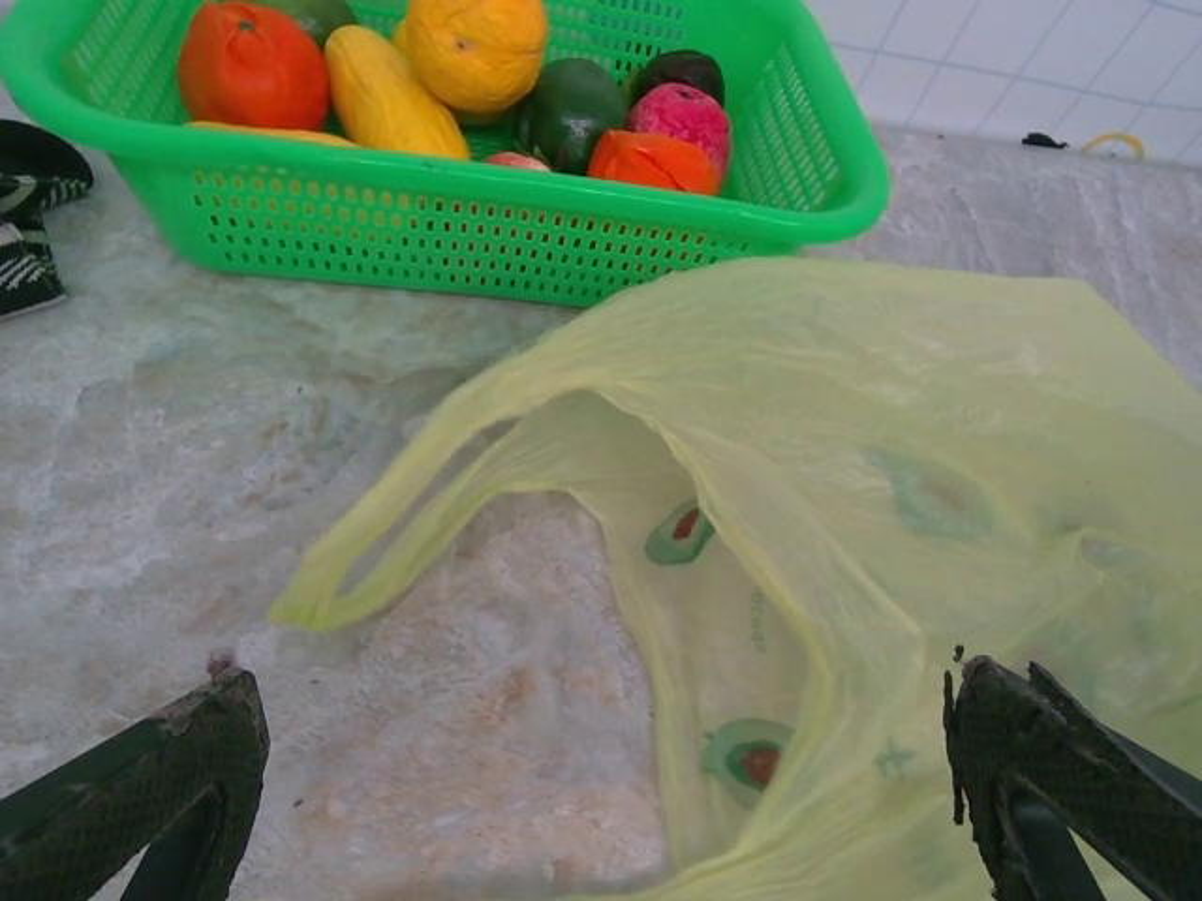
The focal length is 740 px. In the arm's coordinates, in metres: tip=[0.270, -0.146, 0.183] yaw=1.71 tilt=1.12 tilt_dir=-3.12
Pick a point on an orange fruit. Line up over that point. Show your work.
Orange fruit: at (474, 51)
Where the gripper would land: (482, 870)
Offset right in the picture ≈ -0.041 m
Offset up in the picture ≈ 0.335 m
Picture right, in the arm's axes = (cos(yaw), sin(yaw)) = (cos(1.71), sin(1.71)) = (-0.139, 0.990)
Picture up, in the arm's axes = (-sin(yaw), cos(yaw)) = (-0.990, -0.139)
Move = offset right × picture right + offset up × picture up = -0.041 × (-0.139, 0.990) + 0.335 × (-0.990, -0.139) = (-0.326, -0.087) m
Target = tip + move = (0.270, -0.146) + (-0.326, -0.087) = (-0.056, -0.233) m
Distance to move = √((-0.326)² + (-0.087)²) = 0.337 m
Lined up to begin with (within 0.02 m)? 0.337 ≥ 0.02, so no
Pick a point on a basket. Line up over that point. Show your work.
Basket: at (248, 205)
Where the gripper would land: (482, 870)
Offset right in the picture ≈ -0.123 m
Offset up in the picture ≈ 0.234 m
Picture right, in the arm's axes = (cos(yaw), sin(yaw)) = (cos(1.71), sin(1.71)) = (-0.139, 0.990)
Picture up, in the arm's axes = (-sin(yaw), cos(yaw)) = (-0.990, -0.139)
Move = offset right × picture right + offset up × picture up = -0.123 × (-0.139, 0.990) + 0.234 × (-0.990, -0.139) = (-0.215, -0.154) m
Target = tip + move = (0.270, -0.146) + (-0.215, -0.154) = (0.055, -0.300) m
Distance to move = √((-0.215)² + (-0.154)²) = 0.264 m
Lined up to begin with (within 0.02 m)? 0.264 ≥ 0.02, so no
